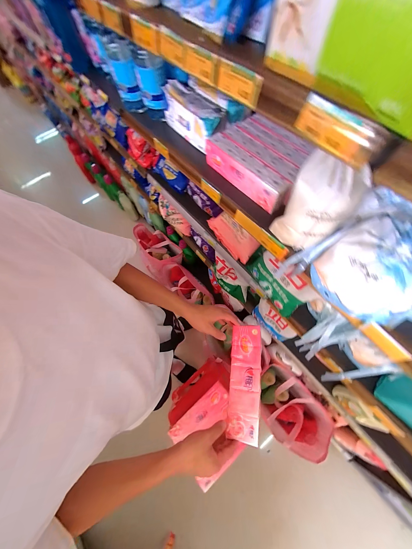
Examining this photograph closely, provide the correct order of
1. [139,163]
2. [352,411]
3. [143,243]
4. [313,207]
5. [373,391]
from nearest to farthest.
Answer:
[313,207]
[373,391]
[352,411]
[139,163]
[143,243]

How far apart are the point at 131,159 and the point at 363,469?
2001mm

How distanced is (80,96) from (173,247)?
0.979m

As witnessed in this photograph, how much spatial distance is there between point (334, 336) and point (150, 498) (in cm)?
143.6

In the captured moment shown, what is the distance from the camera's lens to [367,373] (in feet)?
1.843

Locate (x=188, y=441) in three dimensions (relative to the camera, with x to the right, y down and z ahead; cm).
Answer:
(-3.4, 32.8, 37.9)

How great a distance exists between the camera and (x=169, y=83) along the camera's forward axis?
591 mm

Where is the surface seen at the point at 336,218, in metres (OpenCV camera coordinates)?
(0.247, -0.105, 0.363)

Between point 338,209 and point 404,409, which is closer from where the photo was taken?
point 338,209

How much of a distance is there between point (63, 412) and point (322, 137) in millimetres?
463

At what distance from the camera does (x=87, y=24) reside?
1.964 ft

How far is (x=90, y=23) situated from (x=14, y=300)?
888 millimetres

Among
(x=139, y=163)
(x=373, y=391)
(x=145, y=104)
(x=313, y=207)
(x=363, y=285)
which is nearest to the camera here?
(x=363, y=285)

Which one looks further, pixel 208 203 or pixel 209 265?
pixel 209 265

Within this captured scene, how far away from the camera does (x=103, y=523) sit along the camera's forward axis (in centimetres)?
104.4

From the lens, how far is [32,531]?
191 mm

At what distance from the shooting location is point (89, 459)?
26.6 centimetres

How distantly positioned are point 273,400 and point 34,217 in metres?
1.264

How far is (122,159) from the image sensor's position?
124.3cm

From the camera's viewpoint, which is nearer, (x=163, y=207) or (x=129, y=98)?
(x=129, y=98)

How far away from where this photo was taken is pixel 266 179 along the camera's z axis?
459 millimetres

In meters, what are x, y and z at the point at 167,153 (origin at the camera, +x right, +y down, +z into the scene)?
(-0.126, -0.400, 0.635)

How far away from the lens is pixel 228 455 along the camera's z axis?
0.391m
